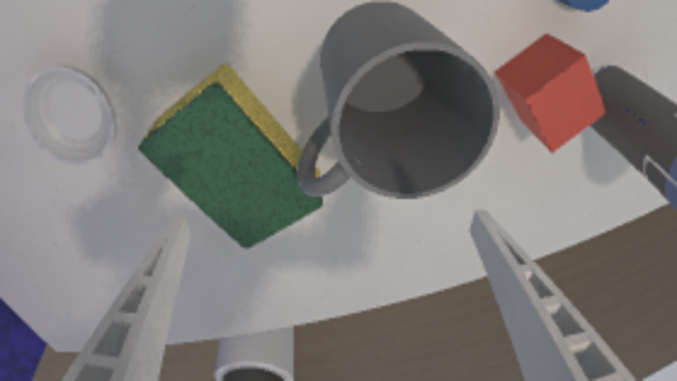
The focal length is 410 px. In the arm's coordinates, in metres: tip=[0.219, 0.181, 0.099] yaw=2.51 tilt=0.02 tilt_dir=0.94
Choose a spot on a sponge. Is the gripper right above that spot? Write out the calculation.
Sponge: at (231, 158)
Where the gripper would land: (315, 68)
Gap right in the image: about -0.051 m
Gap up in the image: about -0.041 m
Image right, in the arm's axes = (cos(yaw), sin(yaw)) = (cos(2.51), sin(2.51)) = (-0.807, 0.590)
Image up, in the arm's axes = (-sin(yaw), cos(yaw)) = (-0.590, -0.807)
Move = gap right * image right + gap up * image up = -0.051 * (-0.807, 0.590) + (-0.041) * (-0.590, -0.807) = (0.065, 0.003) m
Target = tip + move = (0.219, 0.181) + (0.065, 0.003) = (0.284, 0.184) m
Distance to move = sqrt(0.065^2 + 0.003^2) = 0.065 m
Lined up (within 0.02 m)? 0.065 >= 0.02, so no
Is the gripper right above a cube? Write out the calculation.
Cube: at (552, 91)
Where the gripper would land: (315, 68)
Gap right in the image: about 0.137 m
Gap up in the image: about 0.010 m, ignoring height (the point only appears below the landing spot because of the viewpoint)
Image right, in the arm's axes = (cos(yaw), sin(yaw)) = (cos(2.51), sin(2.51)) = (-0.807, 0.590)
Image up, in the arm's axes = (-sin(yaw), cos(yaw)) = (-0.590, -0.807)
Move = gap right * image right + gap up * image up = 0.137 * (-0.807, 0.590) + 0.010 * (-0.590, -0.807) = (-0.116, 0.073) m
Target = tip + move = (0.219, 0.181) + (-0.116, 0.073) = (0.103, 0.254) m
Distance to move = sqrt((-0.116)^2 + 0.073^2) = 0.137 m
Lined up (within 0.02 m)? 0.137 >= 0.02, so no
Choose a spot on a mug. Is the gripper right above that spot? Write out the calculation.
Mug: at (399, 105)
Where the gripper would land: (315, 68)
Gap right in the image: about 0.055 m
Gap up in the image: about -0.023 m
Image right, in the arm's axes = (cos(yaw), sin(yaw)) = (cos(2.51), sin(2.51)) = (-0.807, 0.590)
Image up, in the arm's axes = (-sin(yaw), cos(yaw)) = (-0.590, -0.807)
Move = gap right * image right + gap up * image up = 0.055 * (-0.807, 0.590) + (-0.023) * (-0.590, -0.807) = (-0.031, 0.051) m
Target = tip + move = (0.219, 0.181) + (-0.031, 0.051) = (0.188, 0.232) m
Distance to move = sqrt((-0.031)^2 + 0.051^2) = 0.060 m
Lined up (within 0.02 m)? 0.060 >= 0.02, so no
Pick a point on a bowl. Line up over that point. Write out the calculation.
Bowl: at (69, 115)
Where the gripper would land: (315, 68)
Gap right in the image: about -0.175 m
Gap up in the image: about -0.025 m
Image right, in the arm's axes = (cos(yaw), sin(yaw)) = (cos(2.51), sin(2.51)) = (-0.807, 0.590)
Image up, in the arm's axes = (-sin(yaw), cos(yaw)) = (-0.590, -0.807)
Move = gap right * image right + gap up * image up = -0.175 * (-0.807, 0.590) + (-0.025) * (-0.590, -0.807) = (0.156, -0.083) m
Target = tip + move = (0.219, 0.181) + (0.156, -0.083) = (0.375, 0.098) m
Distance to move = sqrt(0.156^2 + (-0.083)^2) = 0.177 m
Lined up before the move (within 0.02 m)? 0.177 >= 0.02, so no
